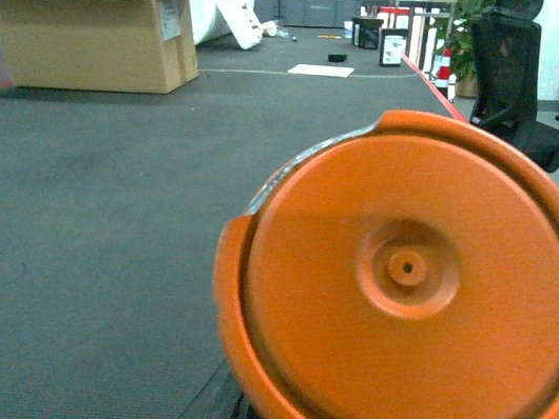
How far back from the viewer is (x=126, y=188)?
68.8 centimetres

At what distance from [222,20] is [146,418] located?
6.615 feet

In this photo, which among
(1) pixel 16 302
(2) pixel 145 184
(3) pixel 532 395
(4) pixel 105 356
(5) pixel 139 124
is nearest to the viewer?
(3) pixel 532 395

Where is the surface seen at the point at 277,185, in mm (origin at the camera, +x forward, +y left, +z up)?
(71, 0, 4)

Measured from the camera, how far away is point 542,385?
6.1 centimetres

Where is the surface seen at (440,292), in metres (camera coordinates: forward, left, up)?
(0.066, -0.026, -0.013)

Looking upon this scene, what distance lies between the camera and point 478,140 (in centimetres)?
6.3

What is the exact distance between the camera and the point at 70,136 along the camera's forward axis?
90.9cm

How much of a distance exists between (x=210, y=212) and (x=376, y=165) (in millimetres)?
563

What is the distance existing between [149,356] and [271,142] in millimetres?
578

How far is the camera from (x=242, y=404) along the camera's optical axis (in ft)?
0.230

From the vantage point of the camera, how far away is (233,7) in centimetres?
188.2

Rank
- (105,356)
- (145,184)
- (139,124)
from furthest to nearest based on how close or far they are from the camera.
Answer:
(139,124) → (145,184) → (105,356)

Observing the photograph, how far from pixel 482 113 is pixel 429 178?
7.548ft

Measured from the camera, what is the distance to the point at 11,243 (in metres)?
0.548

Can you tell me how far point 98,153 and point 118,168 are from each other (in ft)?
0.321

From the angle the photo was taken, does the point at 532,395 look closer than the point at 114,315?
Yes

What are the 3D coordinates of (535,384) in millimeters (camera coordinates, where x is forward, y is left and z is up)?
(61, -39, -27)

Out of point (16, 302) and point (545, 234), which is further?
point (16, 302)

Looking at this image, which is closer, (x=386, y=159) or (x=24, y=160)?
(x=386, y=159)

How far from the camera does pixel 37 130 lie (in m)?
0.950

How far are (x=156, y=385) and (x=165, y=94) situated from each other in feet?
3.278

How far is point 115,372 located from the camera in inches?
14.40
